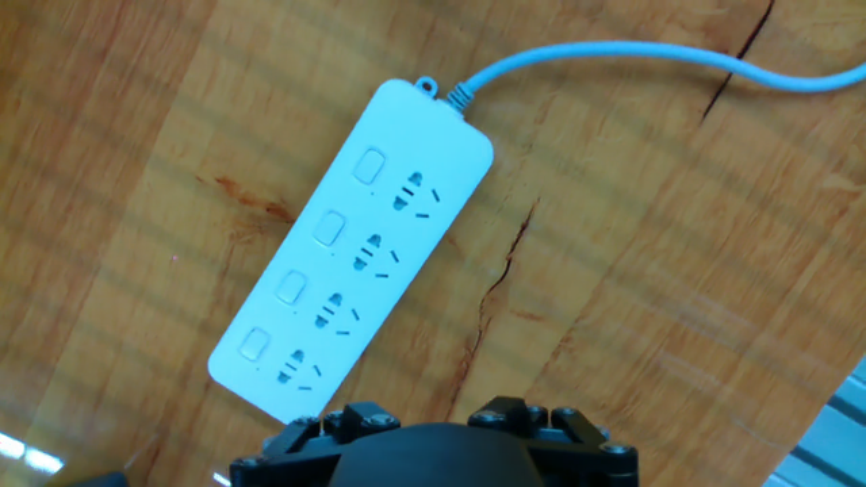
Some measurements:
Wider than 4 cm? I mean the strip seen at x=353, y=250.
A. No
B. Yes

B. Yes

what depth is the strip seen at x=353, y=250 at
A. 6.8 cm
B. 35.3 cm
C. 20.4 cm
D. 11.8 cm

B. 35.3 cm

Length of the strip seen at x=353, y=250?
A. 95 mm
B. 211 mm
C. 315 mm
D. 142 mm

B. 211 mm

